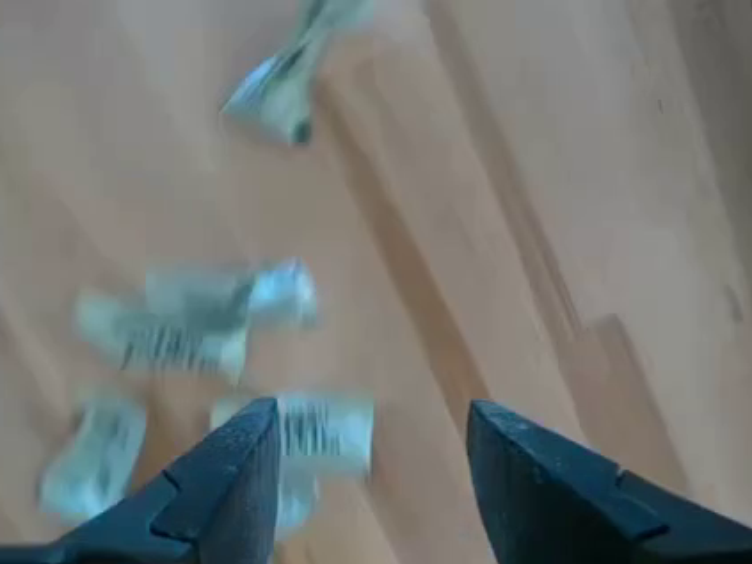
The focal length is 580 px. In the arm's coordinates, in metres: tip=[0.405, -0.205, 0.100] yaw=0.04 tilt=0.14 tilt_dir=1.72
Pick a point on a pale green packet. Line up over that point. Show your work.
Pale green packet: at (89, 472)
Going straight down, the gripper lands at: (357, 311)
Offset right in the image ≈ -0.100 m
Offset up in the image ≈ -0.062 m
Image right, in the arm's axes = (cos(yaw), sin(yaw)) = (cos(0.04), sin(0.04)) = (0.999, 0.040)
Image up, in the arm's axes = (-sin(yaw), cos(yaw)) = (-0.040, 0.999)
Move = offset right · image right + offset up · image up = -0.100 · (0.999, 0.040) + (-0.062) · (-0.040, 0.999) = (-0.097, -0.066) m
Target = tip + move = (0.405, -0.205) + (-0.097, -0.066) = (0.308, -0.271) m
Length of the move = √((-0.097)² + (-0.066)²) = 0.117 m
Lined up to begin with (within 0.02 m)? 0.117 ≥ 0.02, so no
